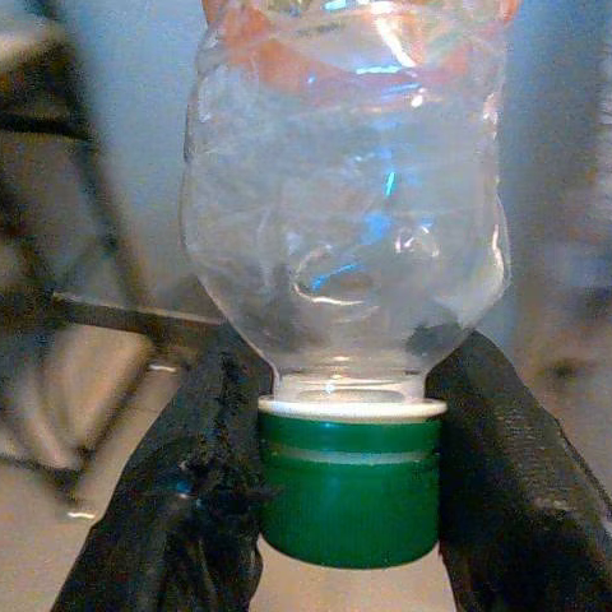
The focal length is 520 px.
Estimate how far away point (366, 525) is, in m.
0.065
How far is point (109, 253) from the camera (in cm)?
90.4
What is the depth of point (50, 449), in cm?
89.8
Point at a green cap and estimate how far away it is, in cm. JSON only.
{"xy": [355, 504], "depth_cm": 6.5}
